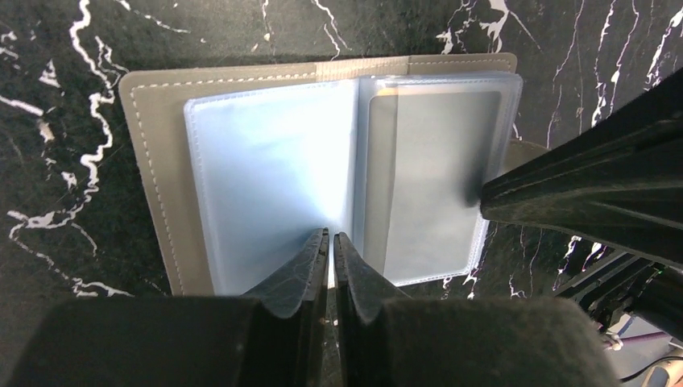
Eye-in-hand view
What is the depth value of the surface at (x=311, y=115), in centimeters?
Approximately 12.2 centimeters
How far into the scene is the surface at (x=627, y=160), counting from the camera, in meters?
Approximately 0.104 meters
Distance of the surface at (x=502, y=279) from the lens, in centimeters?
Approximately 24.8 centimeters
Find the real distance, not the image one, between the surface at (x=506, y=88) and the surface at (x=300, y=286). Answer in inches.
Approximately 4.3 inches
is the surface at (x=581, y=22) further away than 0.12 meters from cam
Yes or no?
Yes
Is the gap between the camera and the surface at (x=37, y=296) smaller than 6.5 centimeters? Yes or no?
No
